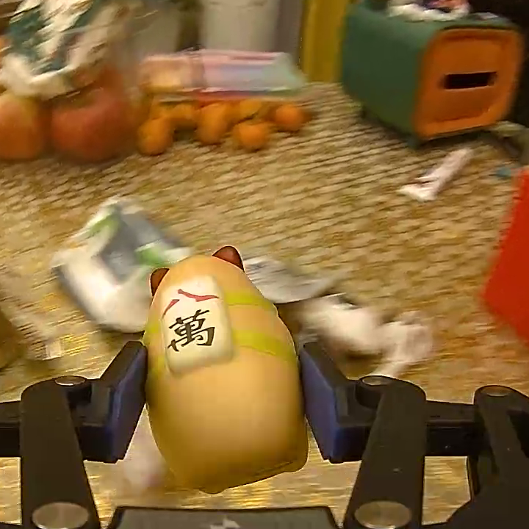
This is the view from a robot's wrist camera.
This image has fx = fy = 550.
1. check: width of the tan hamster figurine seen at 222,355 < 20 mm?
no
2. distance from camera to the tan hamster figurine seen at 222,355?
126 mm
